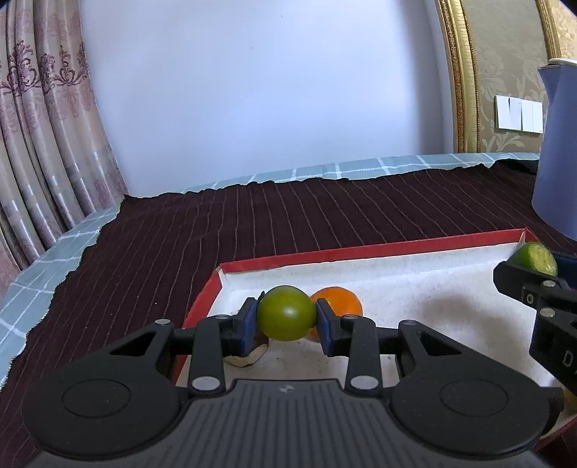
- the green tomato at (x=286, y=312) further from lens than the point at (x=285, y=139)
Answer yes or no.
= no
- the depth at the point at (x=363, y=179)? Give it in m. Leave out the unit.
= 0.434
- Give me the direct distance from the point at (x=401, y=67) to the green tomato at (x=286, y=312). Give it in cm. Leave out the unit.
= 74.7
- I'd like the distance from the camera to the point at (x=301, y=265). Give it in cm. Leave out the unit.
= 23.9
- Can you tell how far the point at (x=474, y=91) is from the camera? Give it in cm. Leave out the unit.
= 46.9
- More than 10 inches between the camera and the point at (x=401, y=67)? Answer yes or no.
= yes
